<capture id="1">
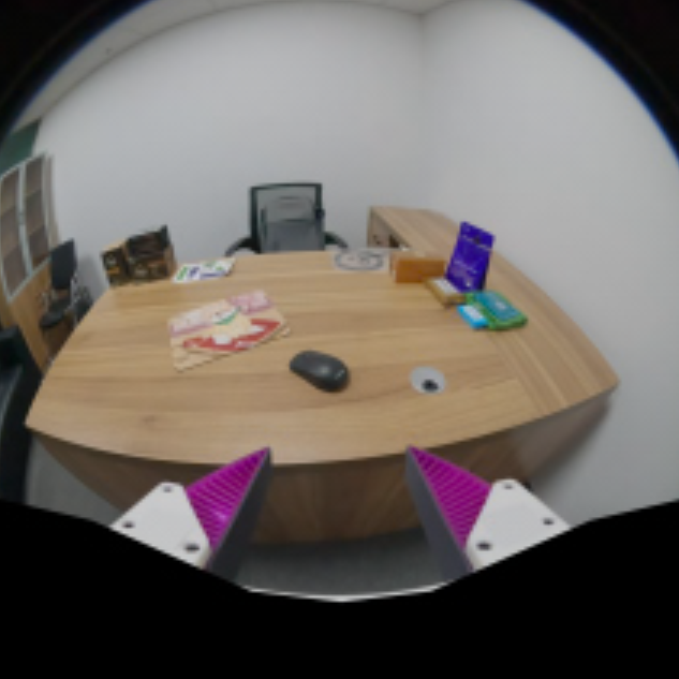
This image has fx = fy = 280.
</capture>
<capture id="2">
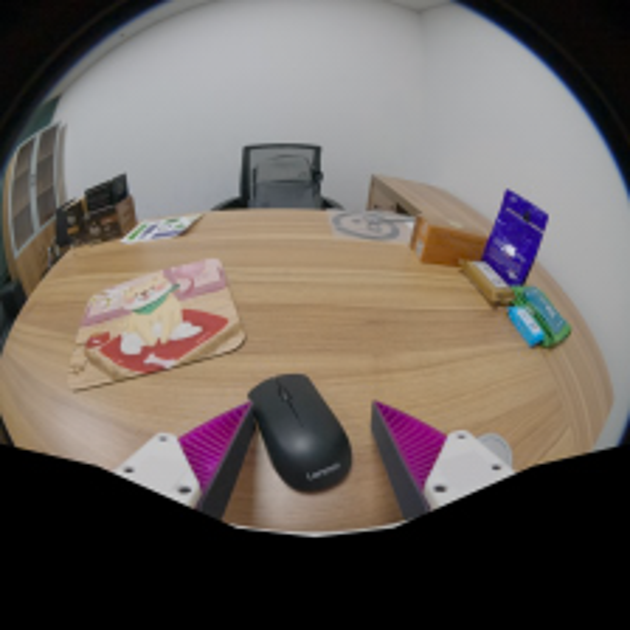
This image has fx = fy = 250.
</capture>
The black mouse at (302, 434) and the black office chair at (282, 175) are 1.184 m apart.
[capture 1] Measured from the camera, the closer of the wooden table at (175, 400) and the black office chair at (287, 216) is the wooden table.
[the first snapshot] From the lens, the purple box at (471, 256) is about 0.708 m away.
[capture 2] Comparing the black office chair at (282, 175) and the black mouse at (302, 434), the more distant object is the black office chair.
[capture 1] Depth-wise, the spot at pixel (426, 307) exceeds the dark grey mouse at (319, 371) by 0.223 m.
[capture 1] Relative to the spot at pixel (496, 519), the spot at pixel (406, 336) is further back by 0.518 m.
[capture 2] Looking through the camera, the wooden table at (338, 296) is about 0.330 m away.
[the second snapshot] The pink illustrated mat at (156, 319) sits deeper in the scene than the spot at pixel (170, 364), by 0.047 m.
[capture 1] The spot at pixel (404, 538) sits 0.845 m from the camera.
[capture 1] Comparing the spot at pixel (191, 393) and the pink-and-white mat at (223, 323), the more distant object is the pink-and-white mat at (223, 323).
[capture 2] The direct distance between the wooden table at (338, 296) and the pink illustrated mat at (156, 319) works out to 0.247 m.
